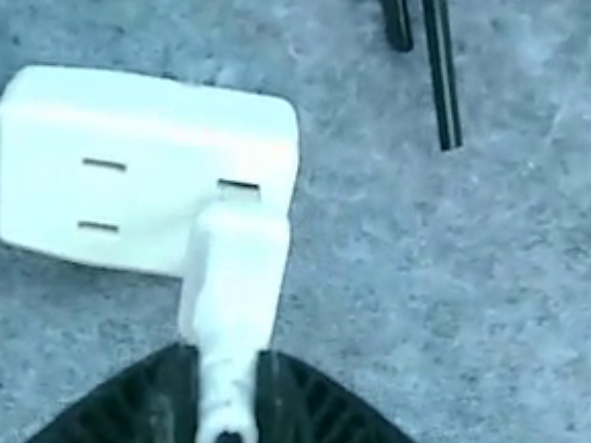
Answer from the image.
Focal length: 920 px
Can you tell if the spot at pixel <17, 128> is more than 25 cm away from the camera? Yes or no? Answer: no
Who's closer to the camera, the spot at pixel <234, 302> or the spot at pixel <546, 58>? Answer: the spot at pixel <234, 302>
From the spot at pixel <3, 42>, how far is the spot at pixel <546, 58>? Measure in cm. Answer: roughly 9.5 cm
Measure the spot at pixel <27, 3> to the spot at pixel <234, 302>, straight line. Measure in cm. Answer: roughly 6.3 cm
